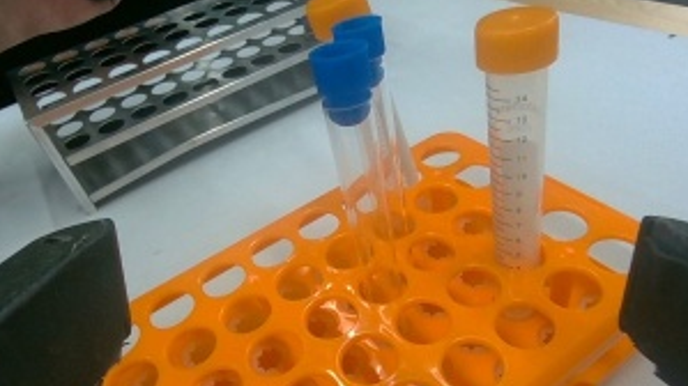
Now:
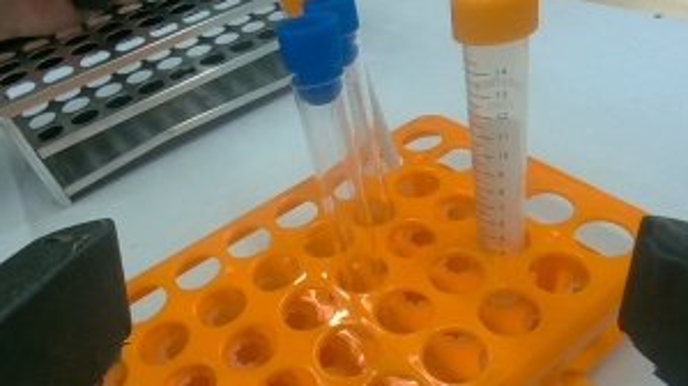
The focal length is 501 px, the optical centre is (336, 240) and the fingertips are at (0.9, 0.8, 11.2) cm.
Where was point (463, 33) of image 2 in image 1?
[486, 62]
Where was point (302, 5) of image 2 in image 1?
[332, 31]
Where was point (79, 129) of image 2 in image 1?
[105, 138]
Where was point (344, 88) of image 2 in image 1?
[371, 110]
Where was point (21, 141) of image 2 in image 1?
[51, 149]
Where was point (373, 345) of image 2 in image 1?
[393, 355]
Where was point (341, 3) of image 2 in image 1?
[370, 29]
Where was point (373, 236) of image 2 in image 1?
[393, 249]
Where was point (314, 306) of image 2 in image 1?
[335, 316]
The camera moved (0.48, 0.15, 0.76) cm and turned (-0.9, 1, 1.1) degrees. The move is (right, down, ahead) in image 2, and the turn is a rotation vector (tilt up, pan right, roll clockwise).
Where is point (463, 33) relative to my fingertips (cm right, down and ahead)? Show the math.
Match in image 1: (486, 62)
Lens distortion: small
With the camera's turn undone = (486, 62) rotated by (0.9, -1, -1.1) degrees = (474, 51)
Disparity in y = 51 − 33 = 18 px
Pixels from centre = 51 − 240 = -189 px
Depth = (focal length × move down − pixels from centre × move ahead) ÷ disparity = (501 × 0.15 − (-189) × 0.76) ÷ 18 = (75.15 − (-143.64)) ÷ 18 = 218.79 ÷ 18 = 12.2 cm
Right of the camera = (x − centre x) × depth ÷ focal length = (463 − 336) × 12.2 ÷ 501 = 3.1 cm
Down from the camera = (y − centre y) × depth ÷ focal length = (33 − 240) × 12.2 ÷ 501 = -5.0 cm
Offset = (right, down, depth) − fingertips = (3.1, -5.0, 12.2) − (0.9, 0.8, 11.2) = (2.2, -5.8, 1.0) cm
Would closing now pinch that exact spot? no
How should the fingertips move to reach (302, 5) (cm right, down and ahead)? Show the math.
Match in image 1: (332, 31)
Lens distortion: small
With the camera's turn undone = (332, 31) rotated by (0.9, -1, -1.1) degrees = (319, 22)
Disparity in x = 319 − 302 = 17 px
Pixels from centre = 319 − 336 = -17 px
Depth = (focal length × move right − pixels from centre × move ahead) ÷ disparity = (501 × 0.48 − (-17) × 0.76) ÷ 17 = (240.48 − (-12.92)) ÷ 17 = 253.4 ÷ 17 = 14.9 cm
Right of the camera = (x − centre x) × depth ÷ focal length = (302 − 336) × 14.9 ÷ 501 = -1.0 cm
Down from the camera = (y − centre y) × depth ÷ focal length = (5 − 240) × 14.9 ÷ 501 = -7.0 cm
Offset = (right, down, depth) − fingertips = (-1.0, -7.0, 14.9) − (0.9, 0.8, 11.2) = (-1.9, -7.8, 3.7) cm
Would closing now pinch that exact spot? no
